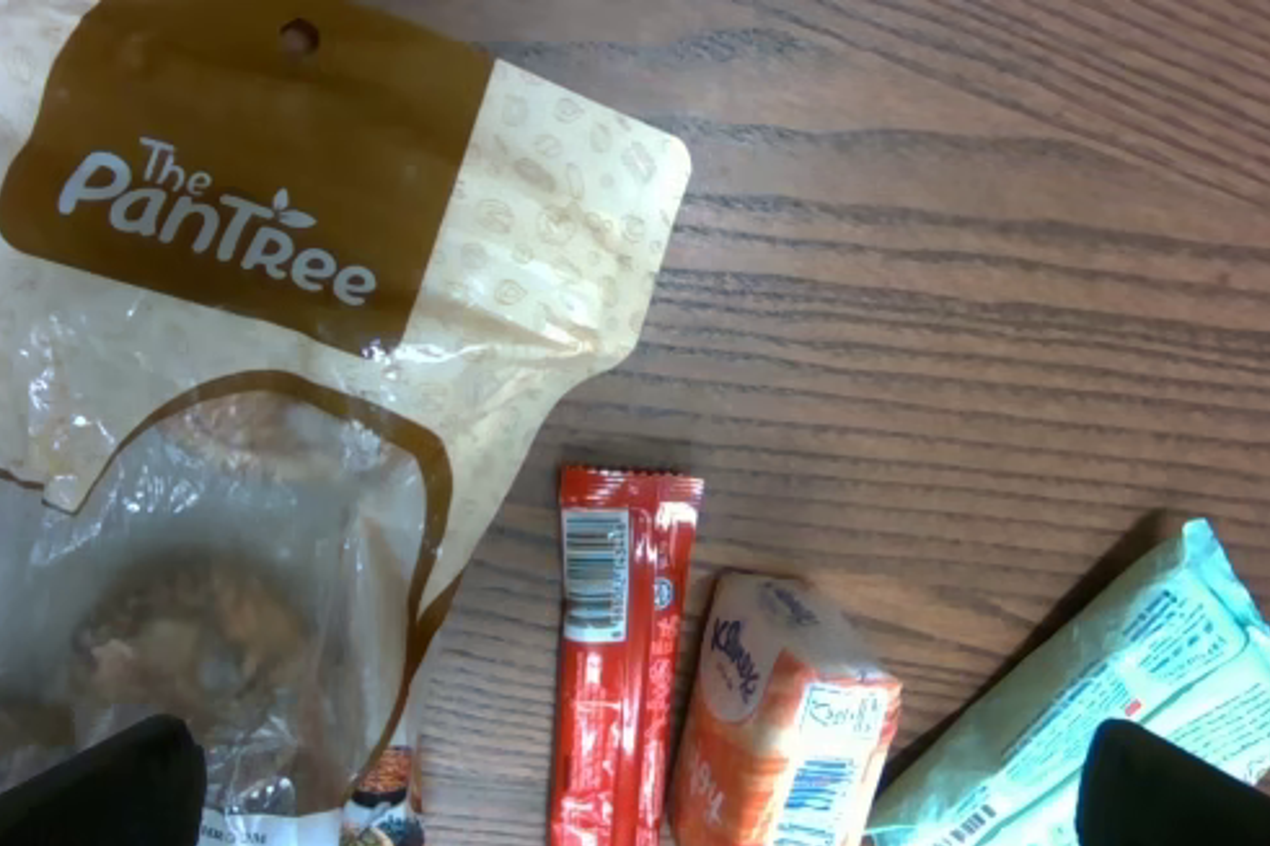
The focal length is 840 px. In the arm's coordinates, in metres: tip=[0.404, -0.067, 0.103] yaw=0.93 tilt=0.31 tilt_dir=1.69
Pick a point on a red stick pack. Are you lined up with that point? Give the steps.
Red stick pack: at (624, 508)
Going straight down, the gripper lands at: (520, 500)
Error right in the image: about 0.024 m
Error up in the image: about 0.000 m
Image right, in the arm's axes = (cos(yaw), sin(yaw)) = (cos(0.93), sin(0.93)) = (0.598, 0.802)
Image up, in the arm's axes = (-sin(yaw), cos(yaw)) = (-0.802, 0.598)
Move = error right * image right + error up * image up = 0.024 * (0.598, 0.802) + 0.000 * (-0.802, 0.598) = (0.014, 0.019) m
Goal = tip + move = (0.404, -0.067) + (0.014, 0.019) = (0.418, -0.048) m
Length of the move = sqrt(0.014^2 + 0.019^2) = 0.024 m
Lined up (within 0.02 m)? 0.024 >= 0.02, so no
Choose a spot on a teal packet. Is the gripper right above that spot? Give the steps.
Teal packet: at (1165, 661)
Going straight down, the gripper lands at: (520, 500)
Error right in the image: about 0.169 m
Error up in the image: about -0.046 m
Image right, in the arm's axes = (cos(yaw), sin(yaw)) = (cos(0.93), sin(0.93)) = (0.598, 0.802)
Image up, in the arm's axes = (-sin(yaw), cos(yaw)) = (-0.802, 0.598)
Move = error right * image right + error up * image up = 0.169 * (0.598, 0.802) + (-0.046) * (-0.802, 0.598) = (0.138, 0.108) m
Goal = tip + move = (0.404, -0.067) + (0.138, 0.108) = (0.542, 0.041) m
Length of the move = sqrt(0.138^2 + 0.108^2) = 0.175 m
Lined up (within 0.02 m)? 0.175 >= 0.02, so no
